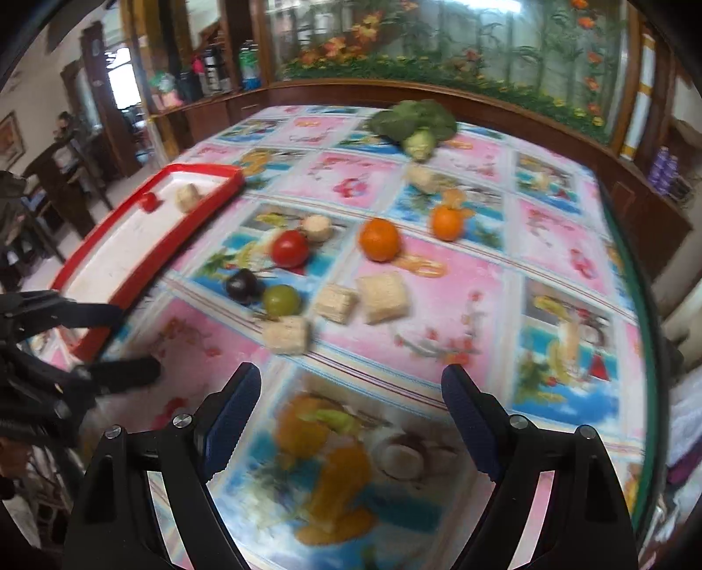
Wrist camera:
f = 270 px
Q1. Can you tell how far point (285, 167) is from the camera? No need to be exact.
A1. around 13 inches

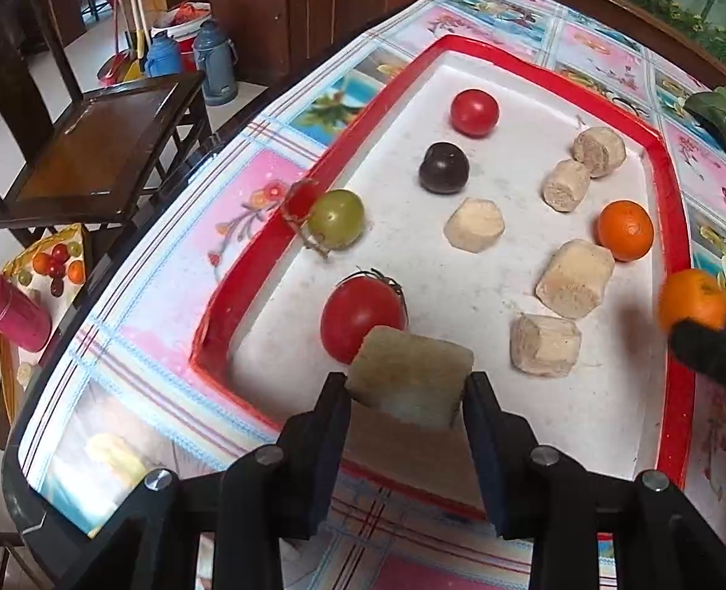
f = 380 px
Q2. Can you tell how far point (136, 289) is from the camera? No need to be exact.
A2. around 6 inches

